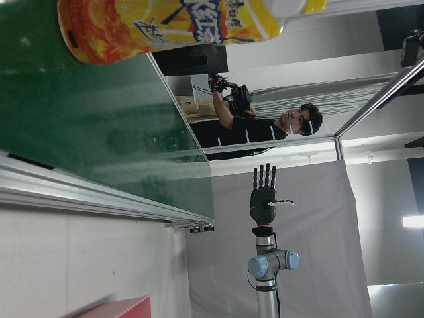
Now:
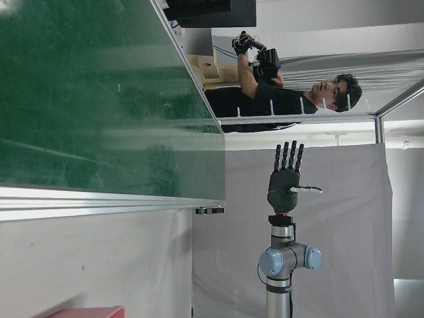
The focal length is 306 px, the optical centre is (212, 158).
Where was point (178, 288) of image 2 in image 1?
[179, 302]
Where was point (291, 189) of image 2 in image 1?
[269, 204]
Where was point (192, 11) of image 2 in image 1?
[177, 67]
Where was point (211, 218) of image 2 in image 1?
[204, 237]
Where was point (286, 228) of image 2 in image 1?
[268, 237]
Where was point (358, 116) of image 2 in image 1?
[320, 139]
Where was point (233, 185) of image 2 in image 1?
[220, 206]
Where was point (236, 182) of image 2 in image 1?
[222, 203]
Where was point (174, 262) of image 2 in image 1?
[174, 277]
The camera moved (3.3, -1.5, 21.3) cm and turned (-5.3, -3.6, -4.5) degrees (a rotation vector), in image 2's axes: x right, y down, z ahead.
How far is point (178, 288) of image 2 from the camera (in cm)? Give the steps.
In image 1: (179, 302)
Lens distortion: small
Corrected for the turn = (179, 302) rotated by (5.3, 3.6, 4.5) degrees = (190, 266)
Shift in y = 266 - 288 = -22 px
Pixels from centre = 266 - 158 = 108 px
Depth = (focal length * move down - pixels from centre * move ahead) / shift = (306 * (-1.5) - 108 * 21.3) / (-22) = (-459 - 2300.4) / (-22) = -2759.4 / (-22) = 125.4 cm
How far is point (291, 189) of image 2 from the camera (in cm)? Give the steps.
In image 1: (269, 204)
Lens distortion: small
Corrected for the turn = (269, 204) rotated by (5.3, 3.6, 4.5) degrees = (286, 181)
Shift in y = 181 - 189 = -8 px, too small to triangulate
Depth ≈ 109.0 cm
